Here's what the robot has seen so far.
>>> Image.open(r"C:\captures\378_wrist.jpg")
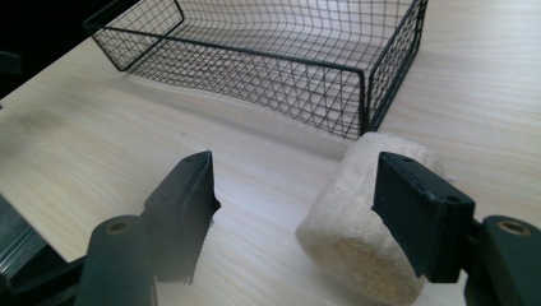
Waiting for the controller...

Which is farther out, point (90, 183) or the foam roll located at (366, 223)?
point (90, 183)

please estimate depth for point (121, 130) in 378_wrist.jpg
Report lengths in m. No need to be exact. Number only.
0.33

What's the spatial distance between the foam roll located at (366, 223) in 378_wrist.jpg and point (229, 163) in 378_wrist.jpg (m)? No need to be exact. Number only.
0.15

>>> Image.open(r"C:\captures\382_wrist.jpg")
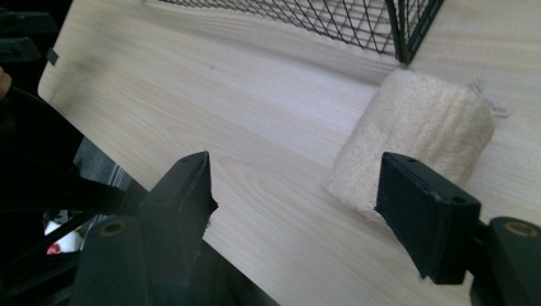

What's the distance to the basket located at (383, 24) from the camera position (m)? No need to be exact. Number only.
0.21

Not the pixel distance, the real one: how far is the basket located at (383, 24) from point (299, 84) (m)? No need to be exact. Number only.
0.08

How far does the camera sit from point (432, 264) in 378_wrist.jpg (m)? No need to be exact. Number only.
0.07

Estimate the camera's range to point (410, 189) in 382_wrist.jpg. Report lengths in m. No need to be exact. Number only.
0.08

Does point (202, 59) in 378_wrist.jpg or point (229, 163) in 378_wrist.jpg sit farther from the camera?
point (202, 59) in 378_wrist.jpg

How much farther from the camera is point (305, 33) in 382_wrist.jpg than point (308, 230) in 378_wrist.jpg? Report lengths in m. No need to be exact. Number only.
0.10

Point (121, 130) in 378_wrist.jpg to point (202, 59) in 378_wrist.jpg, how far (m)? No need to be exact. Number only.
0.14

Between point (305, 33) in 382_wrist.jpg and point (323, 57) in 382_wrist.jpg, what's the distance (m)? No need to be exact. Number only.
0.03

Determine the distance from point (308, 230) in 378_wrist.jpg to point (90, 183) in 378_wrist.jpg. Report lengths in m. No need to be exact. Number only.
0.25

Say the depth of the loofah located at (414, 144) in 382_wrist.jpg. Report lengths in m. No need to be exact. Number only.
0.13

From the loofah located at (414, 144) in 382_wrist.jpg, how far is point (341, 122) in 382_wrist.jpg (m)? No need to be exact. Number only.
0.08

